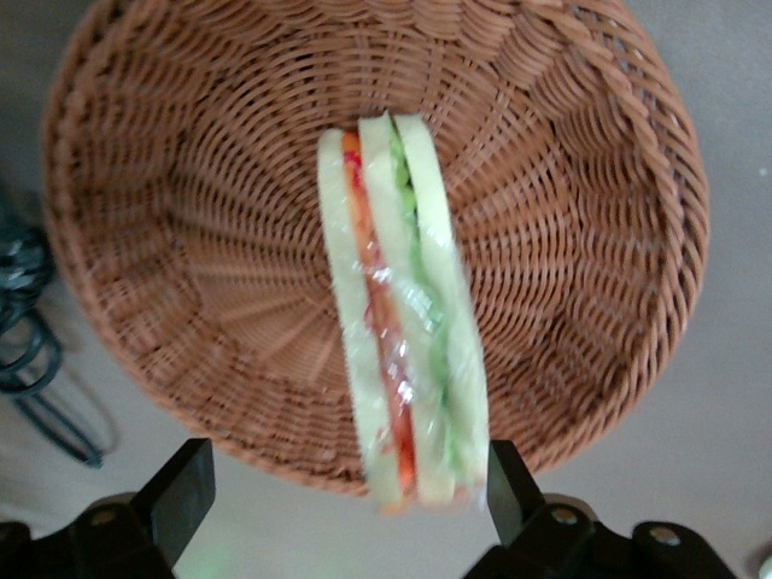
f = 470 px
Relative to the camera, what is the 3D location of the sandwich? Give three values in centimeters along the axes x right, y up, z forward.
(0.7, -1.1, 17.4)
